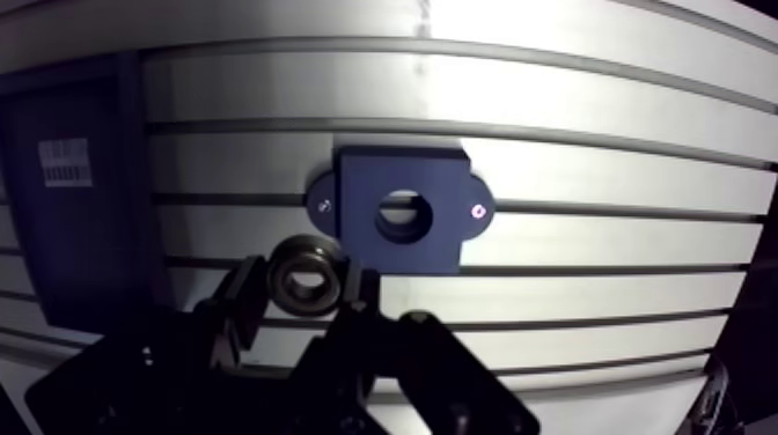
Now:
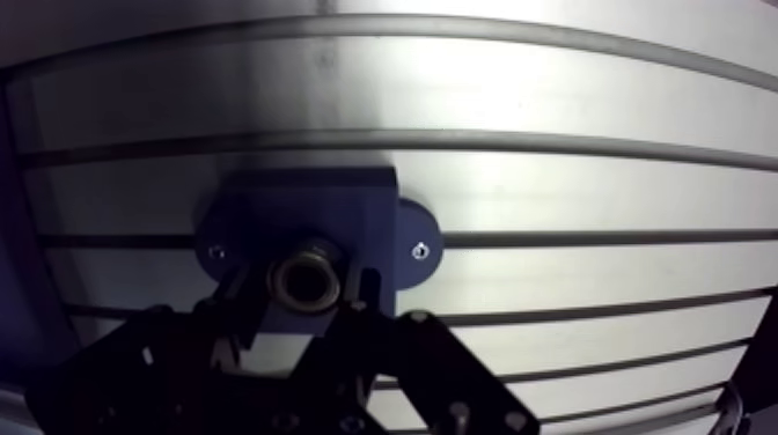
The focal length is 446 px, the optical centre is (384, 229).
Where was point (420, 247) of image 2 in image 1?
[478, 207]
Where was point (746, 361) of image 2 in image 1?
[727, 330]
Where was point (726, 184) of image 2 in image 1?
[702, 174]
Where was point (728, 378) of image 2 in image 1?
[713, 345]
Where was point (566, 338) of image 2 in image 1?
[580, 292]
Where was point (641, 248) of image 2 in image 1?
[637, 220]
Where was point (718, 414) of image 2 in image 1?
[705, 378]
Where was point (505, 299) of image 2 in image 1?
[535, 254]
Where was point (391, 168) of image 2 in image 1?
[461, 150]
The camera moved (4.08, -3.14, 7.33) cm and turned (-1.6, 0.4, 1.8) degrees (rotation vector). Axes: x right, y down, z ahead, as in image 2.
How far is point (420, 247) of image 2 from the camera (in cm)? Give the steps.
Match in image 1: (478, 207)
Lens distortion: small
Without the rotation = (478, 207) rotated by (1.6, -0.4, -1.8) degrees = (474, 192)
Disparity in y = 192 - 247 = -55 px
Pixels from centre = 192 - 229 = -37 px
Depth = (focal length * move down - pixels from centre * move ahead) / disparity = (446 * (-3.14) - (-37) * 7.33) / (-55) = (-1400.44 - (-271.21)) / (-55) = -1129.23 / (-55) = 20.5 cm
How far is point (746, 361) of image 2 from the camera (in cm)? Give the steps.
Match in image 1: (727, 330)
Lens distortion: too large to triangulate
Estimated depth ~ 27.9 cm
